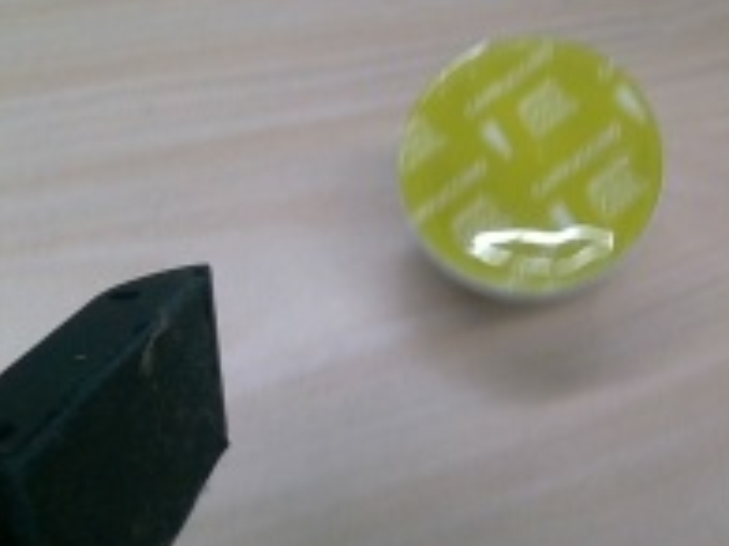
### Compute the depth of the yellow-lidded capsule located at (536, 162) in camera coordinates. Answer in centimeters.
It's 15.3 centimeters away.

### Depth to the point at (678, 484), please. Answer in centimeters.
The point at (678, 484) sits about 15.7 centimeters away.

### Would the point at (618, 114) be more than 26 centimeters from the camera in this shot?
No.

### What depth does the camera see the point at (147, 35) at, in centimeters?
It's roughly 22.4 centimeters from the lens.

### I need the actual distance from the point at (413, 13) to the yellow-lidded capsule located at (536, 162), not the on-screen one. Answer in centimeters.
approx 9.4 centimeters

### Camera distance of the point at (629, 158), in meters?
Depth: 0.150 meters.

